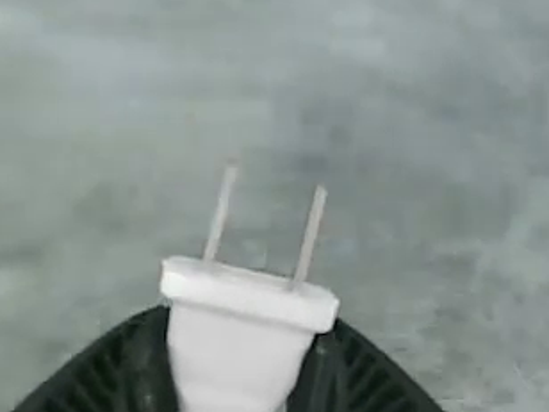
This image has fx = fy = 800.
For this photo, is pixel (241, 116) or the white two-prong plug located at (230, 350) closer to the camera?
The white two-prong plug located at (230, 350).

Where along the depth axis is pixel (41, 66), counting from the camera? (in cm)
14.1 cm.

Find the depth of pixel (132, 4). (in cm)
13.9 cm.

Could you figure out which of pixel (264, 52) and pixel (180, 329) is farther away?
Pixel (264, 52).

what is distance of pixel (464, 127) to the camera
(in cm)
15.4 cm.

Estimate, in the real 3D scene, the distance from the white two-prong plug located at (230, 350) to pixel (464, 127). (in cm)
6.8 cm.

